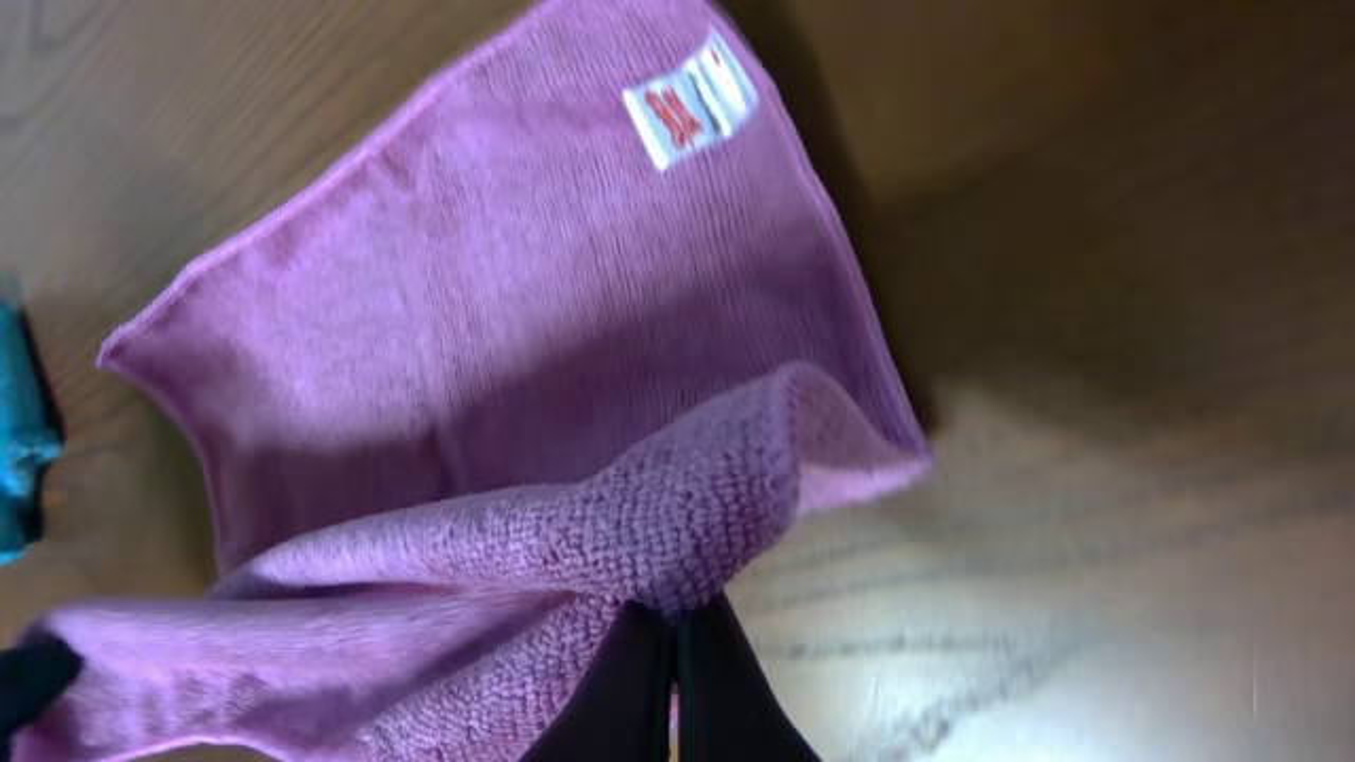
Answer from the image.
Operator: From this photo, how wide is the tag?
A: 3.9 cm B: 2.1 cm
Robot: B
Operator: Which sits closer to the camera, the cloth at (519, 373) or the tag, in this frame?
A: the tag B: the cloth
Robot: A
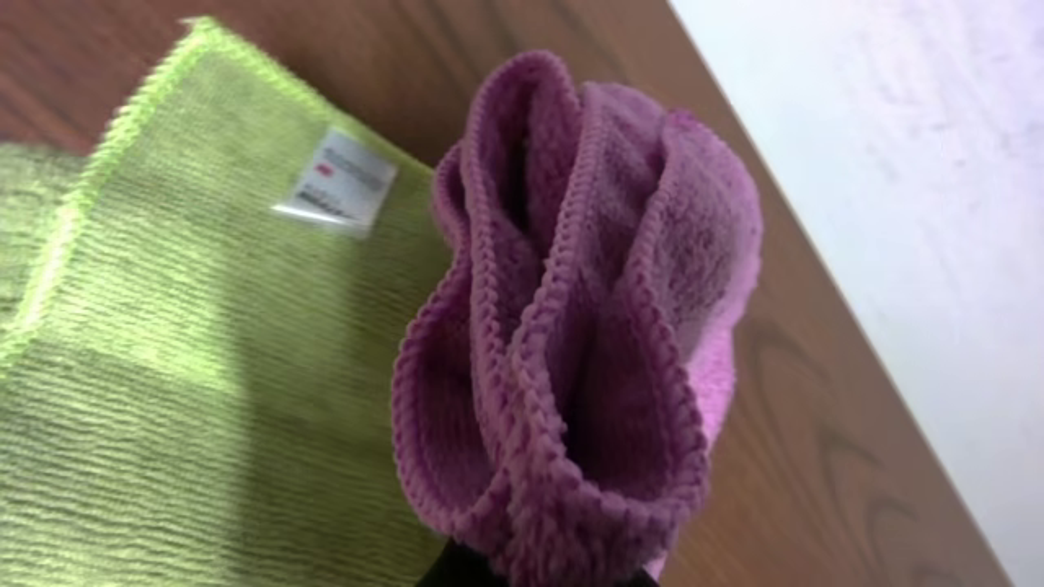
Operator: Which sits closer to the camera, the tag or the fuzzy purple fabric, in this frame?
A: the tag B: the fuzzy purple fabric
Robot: B
